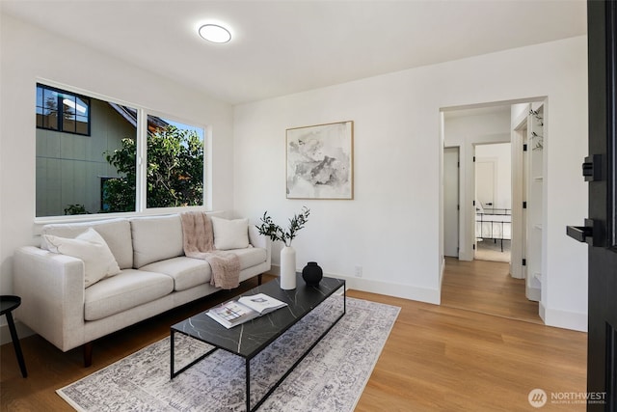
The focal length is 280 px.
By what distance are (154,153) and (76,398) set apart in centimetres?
252

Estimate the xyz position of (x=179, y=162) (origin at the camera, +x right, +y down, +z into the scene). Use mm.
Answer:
(-1682, -567, 3699)

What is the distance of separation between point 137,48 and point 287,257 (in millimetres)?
2385

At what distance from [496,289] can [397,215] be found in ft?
5.08

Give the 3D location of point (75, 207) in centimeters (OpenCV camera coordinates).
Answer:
(-220, 2, 268)

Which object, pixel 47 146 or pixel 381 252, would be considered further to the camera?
pixel 381 252

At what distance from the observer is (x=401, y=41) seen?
2.50 m

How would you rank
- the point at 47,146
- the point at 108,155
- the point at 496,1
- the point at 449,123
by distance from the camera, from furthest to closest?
the point at 449,123, the point at 108,155, the point at 47,146, the point at 496,1

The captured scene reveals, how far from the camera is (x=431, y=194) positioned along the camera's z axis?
2984 millimetres

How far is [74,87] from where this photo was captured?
2.56 m

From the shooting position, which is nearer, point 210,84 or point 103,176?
point 103,176

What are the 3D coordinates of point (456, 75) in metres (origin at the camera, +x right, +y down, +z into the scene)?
(1.49, -1.31, 2.86)

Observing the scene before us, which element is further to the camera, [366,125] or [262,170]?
[262,170]

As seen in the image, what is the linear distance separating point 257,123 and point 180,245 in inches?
79.5

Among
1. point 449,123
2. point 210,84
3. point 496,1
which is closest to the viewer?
point 496,1

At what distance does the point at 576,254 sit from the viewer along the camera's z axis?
2.45m

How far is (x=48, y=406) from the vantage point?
1.53 m

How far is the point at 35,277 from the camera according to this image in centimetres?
196

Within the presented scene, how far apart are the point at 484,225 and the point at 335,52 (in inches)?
237

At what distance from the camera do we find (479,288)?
3.42m

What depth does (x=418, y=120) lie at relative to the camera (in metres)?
3.03

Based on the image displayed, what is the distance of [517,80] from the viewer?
103 inches

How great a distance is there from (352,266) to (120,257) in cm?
243
